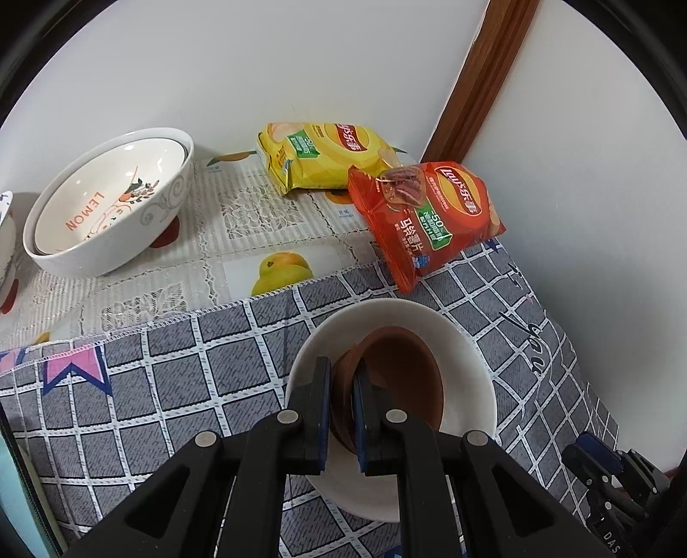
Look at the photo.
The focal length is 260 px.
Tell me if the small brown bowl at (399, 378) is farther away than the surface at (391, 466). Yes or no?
Yes.
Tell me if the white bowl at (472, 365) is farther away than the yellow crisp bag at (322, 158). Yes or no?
No.
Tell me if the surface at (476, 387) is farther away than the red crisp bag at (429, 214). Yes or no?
No.
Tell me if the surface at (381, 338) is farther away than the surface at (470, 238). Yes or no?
No.
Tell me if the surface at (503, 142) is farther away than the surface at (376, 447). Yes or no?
Yes.
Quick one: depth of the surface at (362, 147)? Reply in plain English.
Roughly 282 mm from the viewpoint.
